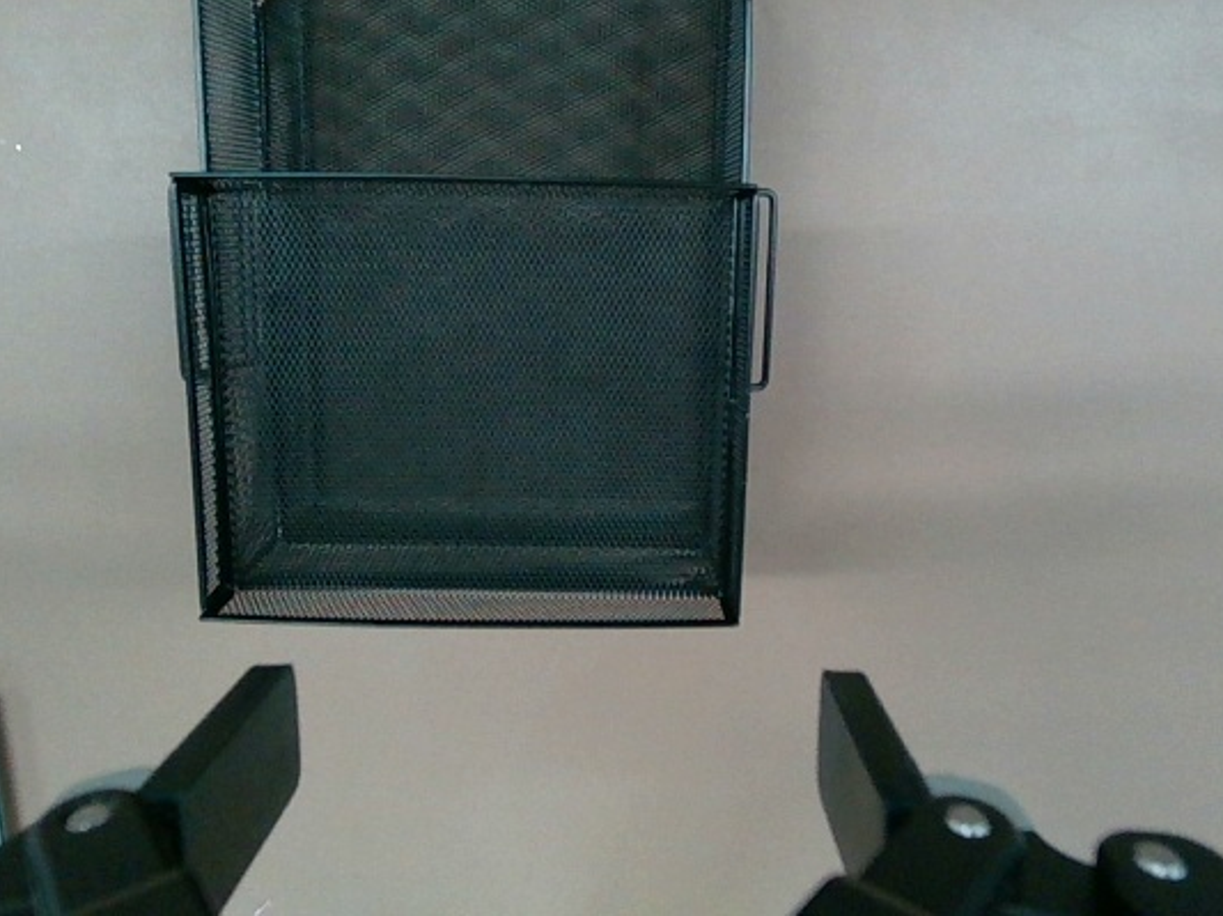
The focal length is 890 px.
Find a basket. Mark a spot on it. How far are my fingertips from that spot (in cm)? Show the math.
Where the fingertips would meet: pixel (566, 692), depth ≈ 16.4 cm
Basket: pixel (469, 228), depth ≈ 51.6 cm
Forward = object depth - fingertip depth = 51.6 - 16.4 = 35.2 cm
Right of the fingertips ≈ -8.0 cm
Down from the fingertips ≈ -14.1 cm
Distance = √(forward² + right² + down²) = √(35.2² + (-8.0)² + (-14.1)²) = 38.8 cm
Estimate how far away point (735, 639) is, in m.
0.566
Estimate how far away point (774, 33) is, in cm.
50.8
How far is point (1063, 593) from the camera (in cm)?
56.5
